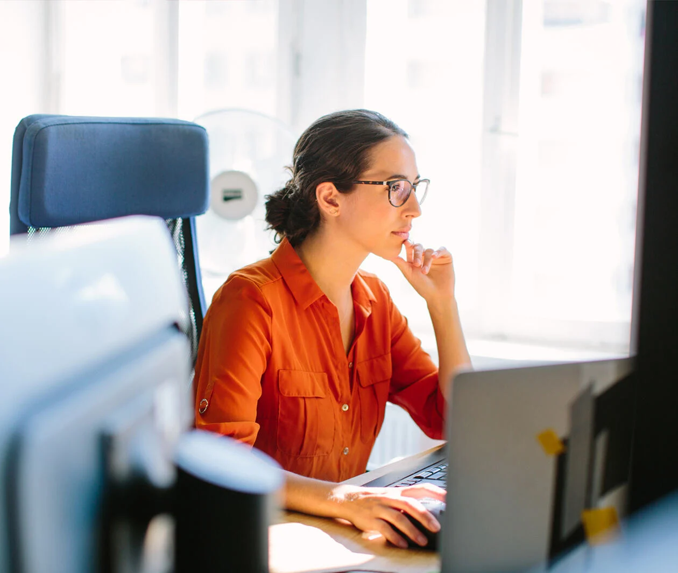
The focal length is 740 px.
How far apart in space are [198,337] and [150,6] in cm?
205

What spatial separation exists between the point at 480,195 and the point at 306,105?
30.7 inches

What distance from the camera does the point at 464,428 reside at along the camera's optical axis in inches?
23.6

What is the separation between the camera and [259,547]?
0.37 metres

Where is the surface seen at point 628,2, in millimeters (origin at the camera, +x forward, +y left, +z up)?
(2312, -900, 883)

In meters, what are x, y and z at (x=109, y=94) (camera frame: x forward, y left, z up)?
(3.35, 1.03, 0.86)

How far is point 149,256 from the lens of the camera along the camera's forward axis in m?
0.36

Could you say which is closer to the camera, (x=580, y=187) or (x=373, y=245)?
(x=373, y=245)

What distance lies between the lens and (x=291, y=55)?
289 centimetres

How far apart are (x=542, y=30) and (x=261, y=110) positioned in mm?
1123

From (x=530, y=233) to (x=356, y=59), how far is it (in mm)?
920

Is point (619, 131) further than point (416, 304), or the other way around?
point (416, 304)

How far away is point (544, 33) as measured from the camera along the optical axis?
8.13 feet

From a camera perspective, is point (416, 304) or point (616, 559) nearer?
point (616, 559)

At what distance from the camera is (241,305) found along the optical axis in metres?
1.44

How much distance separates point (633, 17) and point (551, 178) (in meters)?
0.55

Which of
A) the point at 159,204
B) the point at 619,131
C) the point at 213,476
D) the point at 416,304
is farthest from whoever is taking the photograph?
the point at 416,304

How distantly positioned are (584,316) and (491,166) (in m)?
0.60

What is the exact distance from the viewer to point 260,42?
2963 mm

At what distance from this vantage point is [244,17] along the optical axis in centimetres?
297

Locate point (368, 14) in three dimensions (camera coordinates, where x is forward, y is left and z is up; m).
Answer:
(2.75, -0.11, 1.01)

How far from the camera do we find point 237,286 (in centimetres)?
148

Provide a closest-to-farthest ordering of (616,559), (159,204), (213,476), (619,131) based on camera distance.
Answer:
(213,476)
(616,559)
(159,204)
(619,131)
